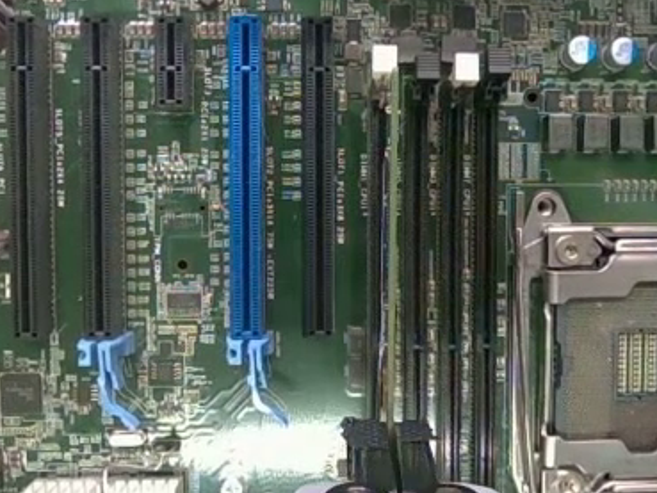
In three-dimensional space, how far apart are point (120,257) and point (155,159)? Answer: roughly 3.0 centimetres
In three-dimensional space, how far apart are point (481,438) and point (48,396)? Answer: roughly 12.9 centimetres
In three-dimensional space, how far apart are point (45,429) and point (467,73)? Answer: roughly 15.9 centimetres
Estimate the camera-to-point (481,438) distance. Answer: 21.0 centimetres or so.
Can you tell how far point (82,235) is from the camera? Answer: It's roughly 20.6 centimetres from the lens.
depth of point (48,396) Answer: Approximately 21.1 centimetres.
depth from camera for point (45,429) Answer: It's roughly 21.2 centimetres from the lens.
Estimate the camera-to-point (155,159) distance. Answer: Looks like 20.6 centimetres.
